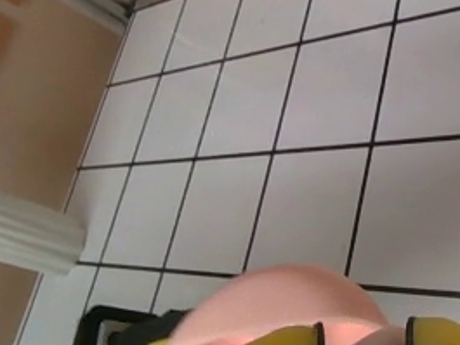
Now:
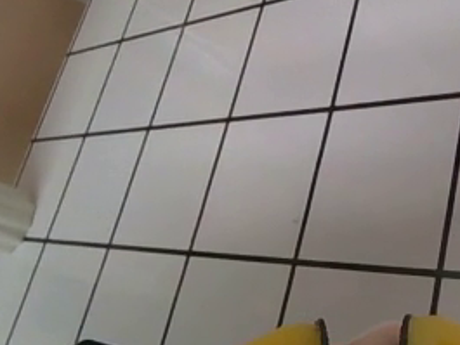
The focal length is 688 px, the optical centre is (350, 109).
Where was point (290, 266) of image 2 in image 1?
hidden
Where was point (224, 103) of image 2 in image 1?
[268, 136]
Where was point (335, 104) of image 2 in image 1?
[375, 140]
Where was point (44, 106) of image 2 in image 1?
[87, 136]
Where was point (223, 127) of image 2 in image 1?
[267, 159]
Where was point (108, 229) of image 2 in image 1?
[161, 254]
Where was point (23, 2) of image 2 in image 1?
[63, 36]
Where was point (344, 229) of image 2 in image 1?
[389, 256]
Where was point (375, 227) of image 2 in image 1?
[418, 254]
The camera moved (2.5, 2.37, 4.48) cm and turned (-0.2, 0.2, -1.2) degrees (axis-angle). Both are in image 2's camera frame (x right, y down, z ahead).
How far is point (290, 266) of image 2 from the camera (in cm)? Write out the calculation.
In image 1: hidden, so can't triangulate
Depth by eye ≈ 40.6 cm
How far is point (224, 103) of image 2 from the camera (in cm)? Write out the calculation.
In image 1: (268, 136)
Lens distortion: small
With the camera's turn undone = (268, 136) rotated by (0.2, -0.2, 1.2) degrees = (265, 132)
Shift in x = 265 - 224 = 41 px
Pixels from centre = 265 - 350 = -85 px
Depth = (focal length * move right - pixels from centre * move ahead) / shift = (688 * 2.5 - (-85) * 4.48) / 41 = (1720 - (-380.8)) / 41 = 2100.8 / 41 = 51.2 cm
